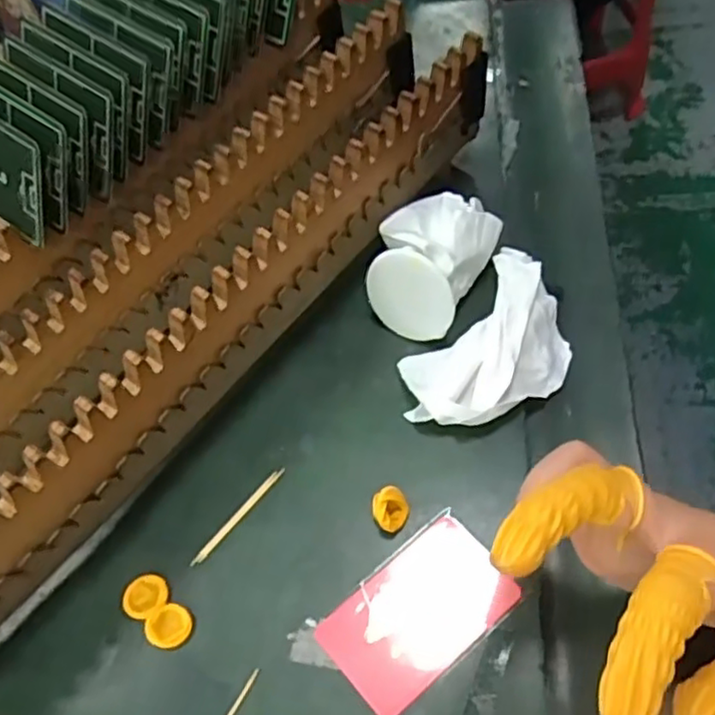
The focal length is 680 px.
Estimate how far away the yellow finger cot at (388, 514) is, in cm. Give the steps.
Opposite edges: (390, 485), (390, 537)
Actual span: about 2.6 cm
Span in the image = 537 - 485 = 52 px
Distance from the camera = focal length * actual span / span in the image = 680 * 2.6 / 52 = 34.0 cm
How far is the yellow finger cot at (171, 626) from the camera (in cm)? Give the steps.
Opposite edges: (143, 626), (194, 626)
Actual span: about 2.4 cm
Span in the image = 194 - 143 = 51 px
Distance from the camera = focal length * actual span / span in the image = 680 * 2.4 / 51 = 32.0 cm
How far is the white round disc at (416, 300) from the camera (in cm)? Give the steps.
Opposite edges: (412, 248), (412, 341)
Actual span: about 5.0 cm
Span in the image = 341 - 248 = 93 px
Distance from the camera = focal length * actual span / span in the image = 680 * 5.0 / 93 = 36.6 cm
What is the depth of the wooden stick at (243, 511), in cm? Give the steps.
Opposite edges: (283, 469), (192, 566)
Actual span: about 6.7 cm
Span in the image = sqrt((283 - 192)^2 + (566 - 469)^2) = 133 px
Distance from the camera = focal length * actual span / span in the image = 680 * 6.7 / 133 = 34.3 cm
